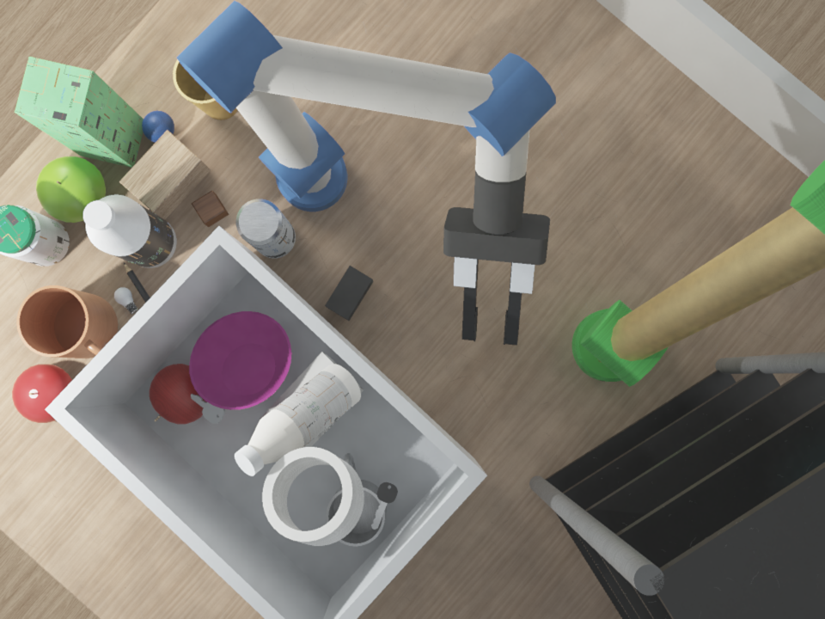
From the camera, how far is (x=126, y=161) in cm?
123.0

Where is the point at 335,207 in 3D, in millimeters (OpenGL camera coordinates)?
(-98, 129, -1260)

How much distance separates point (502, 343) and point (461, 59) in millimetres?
367

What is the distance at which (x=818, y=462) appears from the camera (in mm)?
800

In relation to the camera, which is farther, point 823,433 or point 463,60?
point 463,60

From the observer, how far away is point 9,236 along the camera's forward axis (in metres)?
1.13

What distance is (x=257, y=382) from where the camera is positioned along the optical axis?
1.18m

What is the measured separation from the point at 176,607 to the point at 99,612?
0.314ft

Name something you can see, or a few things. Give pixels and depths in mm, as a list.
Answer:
- bottle (130, 231): 1091 mm
- block (349, 293): 1219 mm

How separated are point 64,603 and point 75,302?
0.99 metres

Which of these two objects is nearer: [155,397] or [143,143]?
[155,397]

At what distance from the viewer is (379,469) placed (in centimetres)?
123.5

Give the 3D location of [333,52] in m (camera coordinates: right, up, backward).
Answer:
(-0.072, 0.232, -0.898)

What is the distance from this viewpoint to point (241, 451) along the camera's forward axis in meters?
1.03

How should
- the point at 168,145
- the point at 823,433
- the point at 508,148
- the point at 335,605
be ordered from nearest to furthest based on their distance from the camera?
the point at 823,433
the point at 508,148
the point at 335,605
the point at 168,145

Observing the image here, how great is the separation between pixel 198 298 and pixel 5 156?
112.5 cm

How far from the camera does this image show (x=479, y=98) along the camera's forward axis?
92.6cm

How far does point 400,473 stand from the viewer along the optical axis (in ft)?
4.05
